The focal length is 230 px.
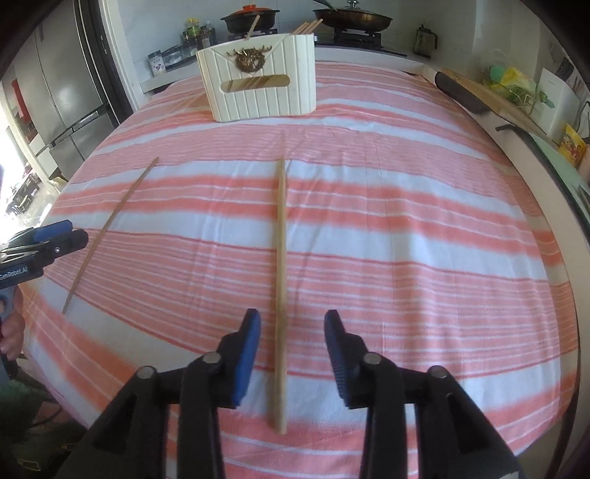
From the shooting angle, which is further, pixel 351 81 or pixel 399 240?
pixel 351 81

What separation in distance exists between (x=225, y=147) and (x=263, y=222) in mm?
138

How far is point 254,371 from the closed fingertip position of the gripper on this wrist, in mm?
41

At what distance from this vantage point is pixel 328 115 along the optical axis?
27.4 centimetres

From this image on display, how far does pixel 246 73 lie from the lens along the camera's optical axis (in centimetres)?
22.2

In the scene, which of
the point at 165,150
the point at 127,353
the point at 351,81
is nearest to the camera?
the point at 127,353

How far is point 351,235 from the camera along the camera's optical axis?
0.167 meters

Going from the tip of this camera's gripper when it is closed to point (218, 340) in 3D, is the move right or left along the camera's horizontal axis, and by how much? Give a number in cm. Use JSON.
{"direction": "left", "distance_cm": 4.7}

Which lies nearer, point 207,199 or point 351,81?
point 207,199

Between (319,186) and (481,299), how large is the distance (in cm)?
17.1

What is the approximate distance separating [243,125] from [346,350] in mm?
302

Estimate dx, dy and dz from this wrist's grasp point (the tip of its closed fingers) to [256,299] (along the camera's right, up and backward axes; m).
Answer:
(-0.024, 0.007, -0.016)

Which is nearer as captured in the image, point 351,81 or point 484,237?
point 484,237

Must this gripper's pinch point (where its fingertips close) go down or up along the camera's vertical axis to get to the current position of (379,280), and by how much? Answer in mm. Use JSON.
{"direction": "up", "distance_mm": 19}

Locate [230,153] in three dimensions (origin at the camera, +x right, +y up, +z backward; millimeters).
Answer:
(-70, 117, -237)

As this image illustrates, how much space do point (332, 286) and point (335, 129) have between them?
0.211 metres

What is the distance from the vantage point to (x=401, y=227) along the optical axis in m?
0.168

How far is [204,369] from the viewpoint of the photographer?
6.8 centimetres

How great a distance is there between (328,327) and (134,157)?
1.205 feet

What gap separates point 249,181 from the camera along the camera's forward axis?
0.207 m

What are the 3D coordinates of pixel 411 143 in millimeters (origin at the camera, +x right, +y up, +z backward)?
(154, 141, -234)

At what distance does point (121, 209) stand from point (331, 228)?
23.8 centimetres

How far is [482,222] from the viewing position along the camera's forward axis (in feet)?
0.544

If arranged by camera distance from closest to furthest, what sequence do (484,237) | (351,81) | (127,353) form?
(127,353)
(484,237)
(351,81)

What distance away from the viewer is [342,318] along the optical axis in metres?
0.135

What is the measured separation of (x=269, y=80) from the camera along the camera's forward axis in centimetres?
23.3

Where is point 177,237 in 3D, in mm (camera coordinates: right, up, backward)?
(-97, 15, -177)
